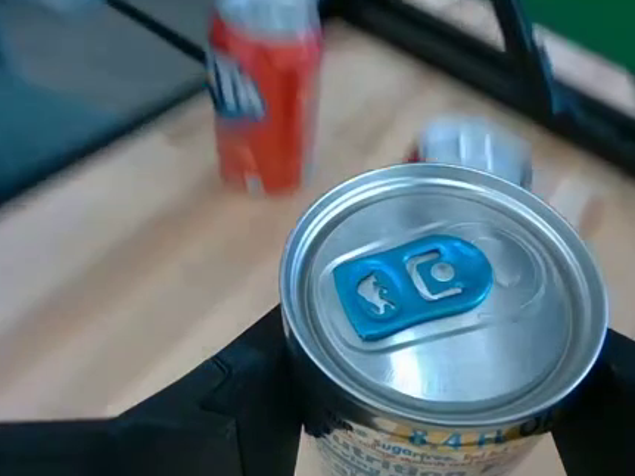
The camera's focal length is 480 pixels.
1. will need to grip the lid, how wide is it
approx. 54 mm
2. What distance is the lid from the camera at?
approx. 79 mm
